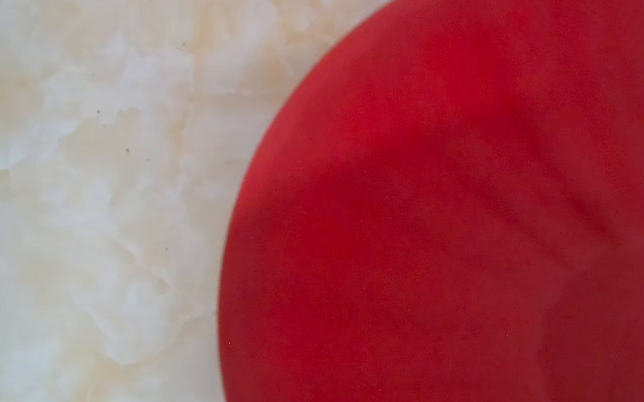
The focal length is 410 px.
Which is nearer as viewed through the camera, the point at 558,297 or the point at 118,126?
the point at 558,297

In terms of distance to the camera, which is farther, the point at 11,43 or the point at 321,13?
the point at 11,43

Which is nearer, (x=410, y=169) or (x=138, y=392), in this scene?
(x=410, y=169)

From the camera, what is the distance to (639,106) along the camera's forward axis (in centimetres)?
9.1

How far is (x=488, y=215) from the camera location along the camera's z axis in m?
0.099

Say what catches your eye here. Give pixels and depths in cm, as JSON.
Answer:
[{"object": "red fruit bowl", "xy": [464, 209], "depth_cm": 10.0}]

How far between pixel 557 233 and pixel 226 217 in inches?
3.50

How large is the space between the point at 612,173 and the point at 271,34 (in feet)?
0.316

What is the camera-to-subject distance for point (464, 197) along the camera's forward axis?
10.1 cm

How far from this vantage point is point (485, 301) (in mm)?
97

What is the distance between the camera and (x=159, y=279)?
12.9 centimetres

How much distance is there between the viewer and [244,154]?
12.5 cm

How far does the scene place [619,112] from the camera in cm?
9.2

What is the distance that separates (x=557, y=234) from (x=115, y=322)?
13.0 cm

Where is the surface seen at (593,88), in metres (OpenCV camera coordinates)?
(0.061, -0.023, 0.094)

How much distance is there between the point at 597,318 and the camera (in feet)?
0.295

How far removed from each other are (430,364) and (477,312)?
17mm

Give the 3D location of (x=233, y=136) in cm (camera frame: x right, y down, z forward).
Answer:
(-2.6, -1.7, 12.7)
